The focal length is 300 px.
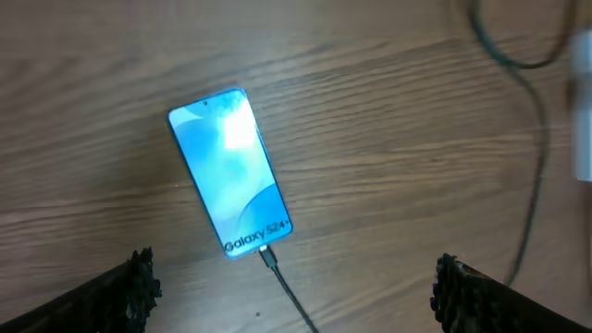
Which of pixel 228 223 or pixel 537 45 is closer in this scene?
pixel 228 223

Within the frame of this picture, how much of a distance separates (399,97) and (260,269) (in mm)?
244

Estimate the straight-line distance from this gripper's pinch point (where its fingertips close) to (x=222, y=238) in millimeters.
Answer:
217

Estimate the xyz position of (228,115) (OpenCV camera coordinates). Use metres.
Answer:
(-0.064, -0.049, 0.283)

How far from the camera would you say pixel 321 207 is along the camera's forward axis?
32.9 centimetres

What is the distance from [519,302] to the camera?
0.207ft

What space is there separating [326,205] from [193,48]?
8.09 inches

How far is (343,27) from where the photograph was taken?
312 millimetres

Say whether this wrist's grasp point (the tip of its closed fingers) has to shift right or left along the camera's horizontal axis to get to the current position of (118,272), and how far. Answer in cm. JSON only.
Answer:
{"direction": "left", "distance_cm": 4.8}

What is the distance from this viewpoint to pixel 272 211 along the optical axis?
0.31m

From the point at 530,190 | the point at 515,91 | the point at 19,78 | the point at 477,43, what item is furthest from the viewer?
the point at 530,190

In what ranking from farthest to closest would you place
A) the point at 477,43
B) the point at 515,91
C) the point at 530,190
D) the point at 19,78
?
the point at 530,190, the point at 515,91, the point at 477,43, the point at 19,78

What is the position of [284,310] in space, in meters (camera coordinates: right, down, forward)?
(-0.014, 0.158, 0.331)

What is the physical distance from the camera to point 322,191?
32.7 cm

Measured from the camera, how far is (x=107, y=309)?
76 mm

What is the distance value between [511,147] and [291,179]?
0.30 m

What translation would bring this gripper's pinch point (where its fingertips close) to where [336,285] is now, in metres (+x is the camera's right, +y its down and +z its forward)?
(0.046, 0.102, 0.250)

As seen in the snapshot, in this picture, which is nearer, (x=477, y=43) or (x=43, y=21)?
(x=43, y=21)

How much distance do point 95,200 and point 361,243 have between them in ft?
0.90

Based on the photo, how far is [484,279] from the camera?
73mm

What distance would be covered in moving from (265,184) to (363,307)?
19.6 cm

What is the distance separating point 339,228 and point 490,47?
0.29 meters

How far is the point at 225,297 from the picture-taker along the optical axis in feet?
1.02

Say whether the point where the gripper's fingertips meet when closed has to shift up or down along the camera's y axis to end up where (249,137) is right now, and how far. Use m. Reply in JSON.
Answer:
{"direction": "up", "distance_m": 0.063}

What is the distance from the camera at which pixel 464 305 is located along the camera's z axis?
0.260ft

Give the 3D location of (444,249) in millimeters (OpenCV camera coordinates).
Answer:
(189, 105, 382)

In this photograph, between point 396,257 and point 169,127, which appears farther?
point 396,257
